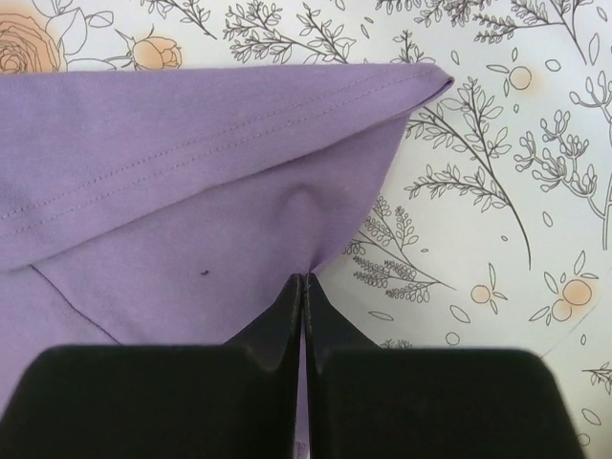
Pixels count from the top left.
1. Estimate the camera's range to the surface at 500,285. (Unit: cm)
About 16 centimeters.
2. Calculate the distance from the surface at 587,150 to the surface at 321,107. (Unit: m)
About 0.11 meters apart.
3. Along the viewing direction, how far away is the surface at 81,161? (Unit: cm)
I'd estimate 14 centimeters.
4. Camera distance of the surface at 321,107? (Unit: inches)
6 inches from the camera.
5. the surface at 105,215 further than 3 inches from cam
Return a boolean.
True
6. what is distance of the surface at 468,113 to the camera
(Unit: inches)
It's about 6 inches away.
